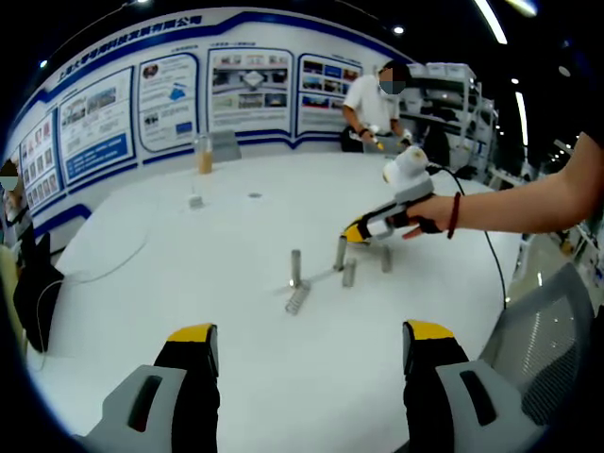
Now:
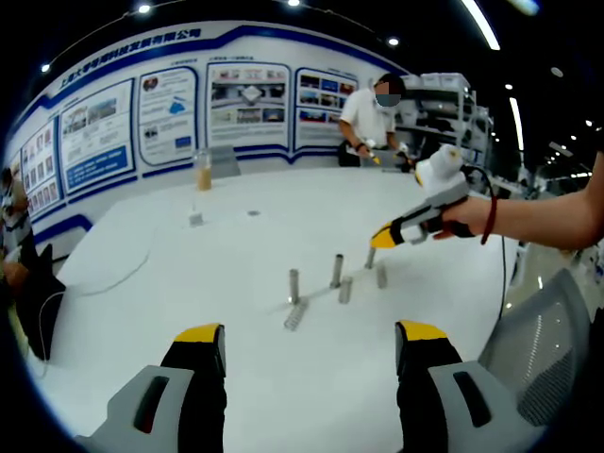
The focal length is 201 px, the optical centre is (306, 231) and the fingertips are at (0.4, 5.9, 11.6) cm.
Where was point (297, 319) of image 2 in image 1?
[299, 303]
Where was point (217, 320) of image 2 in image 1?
[211, 317]
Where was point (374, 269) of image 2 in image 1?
[378, 253]
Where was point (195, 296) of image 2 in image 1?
[193, 281]
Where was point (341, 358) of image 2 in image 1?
[344, 345]
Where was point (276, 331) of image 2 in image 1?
[277, 315]
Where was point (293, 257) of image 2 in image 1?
[294, 238]
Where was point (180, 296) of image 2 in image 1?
[178, 282]
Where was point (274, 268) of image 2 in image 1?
[274, 250]
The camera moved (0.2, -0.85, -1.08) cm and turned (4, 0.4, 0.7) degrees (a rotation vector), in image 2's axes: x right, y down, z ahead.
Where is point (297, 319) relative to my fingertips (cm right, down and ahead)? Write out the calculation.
Same point in image 1: (299, 303)
Lens distortion: small
Without the rotation = (299, 303) rotated by (-4, -0.4, -0.7) degrees = (298, 319)
Shift in x = 298 − 297 = 1 px, too small to triangulate
Depth ≈ 25.2 cm
Right of the camera ≈ -1.2 cm
Down from the camera ≈ 11.9 cm
Offset = (right, down, depth) − fingertips = (-1.2, 11.9, 25.2) − (0.4, 5.9, 11.6) = (-1.6, 6.0, 13.6) cm
Between the fingers? no
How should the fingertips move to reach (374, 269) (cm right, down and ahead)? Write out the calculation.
Same point in image 1: (378, 253)
Lens distortion: small
Without the rotation = (378, 253) rotated by (-4, -0.4, -0.7) degrees = (377, 266)
Shift in x = 377 − 374 = 3 px, too small to triangulate
Depth ≈ 35.1 cm
Right of the camera ≈ 12.5 cm
Down from the camera ≈ 7.1 cm
Offset = (right, down, depth) − fingertips = (12.5, 7.1, 35.1) − (0.4, 5.9, 11.6) = (12.1, 1.2, 23.5) cm
Between the fingers? no
